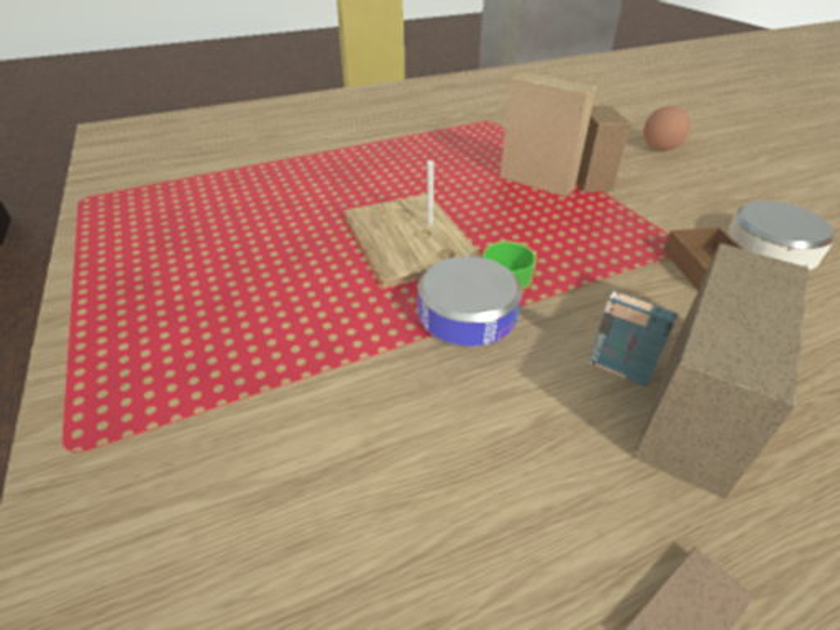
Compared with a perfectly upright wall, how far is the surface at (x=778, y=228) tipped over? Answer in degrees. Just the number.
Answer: 89
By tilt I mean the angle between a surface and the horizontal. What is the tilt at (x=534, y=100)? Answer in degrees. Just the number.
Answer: 90
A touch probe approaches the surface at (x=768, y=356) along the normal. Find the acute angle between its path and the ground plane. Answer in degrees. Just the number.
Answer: 90
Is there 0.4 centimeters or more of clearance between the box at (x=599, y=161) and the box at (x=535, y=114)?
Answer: yes
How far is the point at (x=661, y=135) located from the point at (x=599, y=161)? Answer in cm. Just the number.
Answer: 15.0
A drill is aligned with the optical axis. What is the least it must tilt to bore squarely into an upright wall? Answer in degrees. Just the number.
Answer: 41
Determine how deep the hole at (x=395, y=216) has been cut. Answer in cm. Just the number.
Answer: 0.3
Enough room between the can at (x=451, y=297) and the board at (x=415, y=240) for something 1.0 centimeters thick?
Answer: yes
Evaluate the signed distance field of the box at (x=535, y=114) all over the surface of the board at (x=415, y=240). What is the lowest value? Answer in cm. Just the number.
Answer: 10.7
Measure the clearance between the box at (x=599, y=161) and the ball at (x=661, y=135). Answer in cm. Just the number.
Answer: 9.7
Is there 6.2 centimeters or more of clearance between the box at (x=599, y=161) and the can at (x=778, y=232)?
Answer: yes
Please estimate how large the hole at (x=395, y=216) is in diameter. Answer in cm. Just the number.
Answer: 3.6
